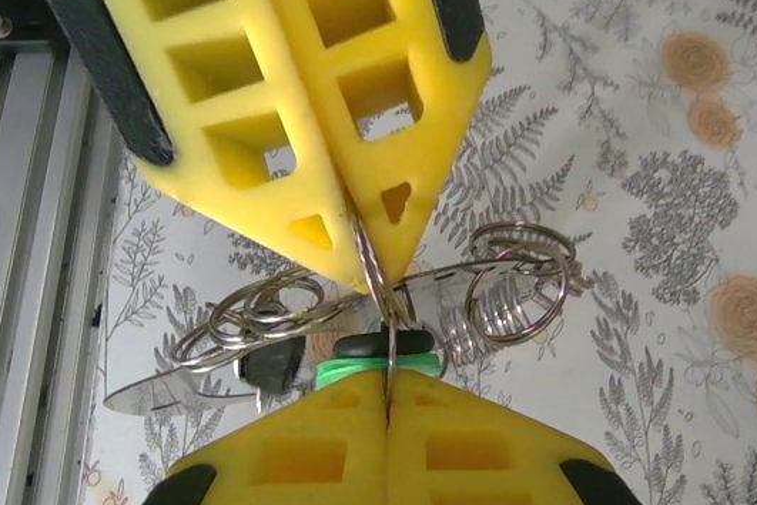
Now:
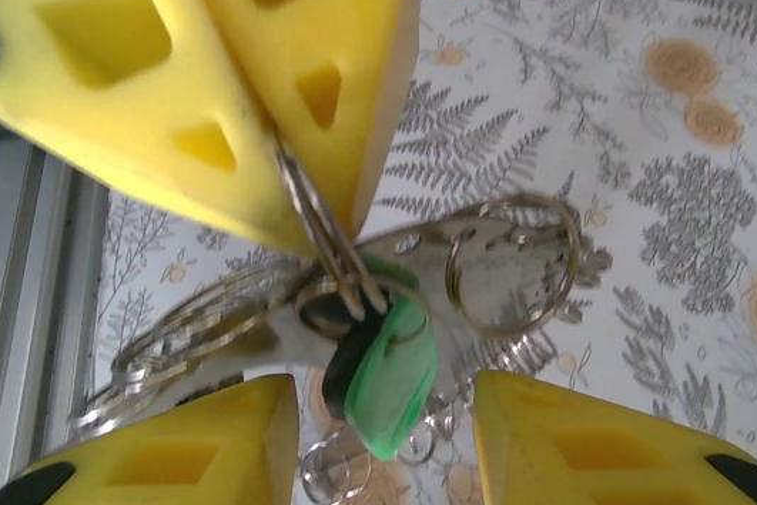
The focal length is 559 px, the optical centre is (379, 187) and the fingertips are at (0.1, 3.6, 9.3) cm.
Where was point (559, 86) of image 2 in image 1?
[574, 66]
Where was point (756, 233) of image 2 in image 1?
[732, 235]
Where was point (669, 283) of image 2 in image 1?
[644, 272]
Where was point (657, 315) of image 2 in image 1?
[628, 301]
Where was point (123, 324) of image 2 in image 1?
[136, 250]
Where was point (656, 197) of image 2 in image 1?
[647, 190]
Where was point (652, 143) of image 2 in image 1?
[653, 136]
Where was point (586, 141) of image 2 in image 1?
[591, 126]
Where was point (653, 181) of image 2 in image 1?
[647, 174]
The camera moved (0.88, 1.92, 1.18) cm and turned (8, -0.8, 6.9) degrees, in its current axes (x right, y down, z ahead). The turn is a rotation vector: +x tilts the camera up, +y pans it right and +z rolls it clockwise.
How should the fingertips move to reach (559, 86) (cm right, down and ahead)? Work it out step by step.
In image 1: (574, 66)
Lens distortion: small
Corrected for the turn = (574, 66) rotated by (-8, 0.8, -6.9) degrees = (567, 123)
Parallax in y = 123 - 86 = 37 px
Pixels from centre = 123 - 187 = -64 px
Depth = (focal length × move down - pixels from centre × move ahead) / parallax = (559 × 1.92 - (-64) × 1.18) / 37 = (1073.28 - (-75.52)) / 37 = 1148.8 / 37 = 31.0 cm
Right of the camera = (x - centre x) × depth / focal length = (559 - 379) × 31.0 / 559 = 10.0 cm
Down from the camera = (y - centre y) × depth / focal length = (86 - 187) × 31.0 / 559 = -5.6 cm
Offset = (right, down, depth) - fingertips = (10.0, -5.6, 31.0) - (0.1, 3.6, 9.3) = (9.9, -9.2, 21.7) cm
Is that point where the fingertips would close? no
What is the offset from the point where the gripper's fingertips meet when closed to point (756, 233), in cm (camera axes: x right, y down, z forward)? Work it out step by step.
In image 1: (732, 235)
Lens distortion: small
Corrected for the turn = (732, 235) rotated by (-8, 0.8, -6.9) degrees = (757, 271)
Parallax in y = 271 - 233 = 38 px
Pixels from centre = 271 - 187 = 84 px
Depth = (focal length × move down - pixels from centre × move ahead) / parallax = (559 × 1.92 - 84 × 1.18) / 38 = (1073.28 - 99.12) / 38 = 974.16 / 38 = 25.6 cm
Right of the camera ≈ 17.5 cm
Down from the camera ≈ 2.1 cm
Offset = (right, down, depth) - fingertips = (17.5, 2.1, 25.6) - (0.1, 3.6, 9.3) = (17.4, -1.5, 16.3) cm
Is that point where the fingertips would close? no
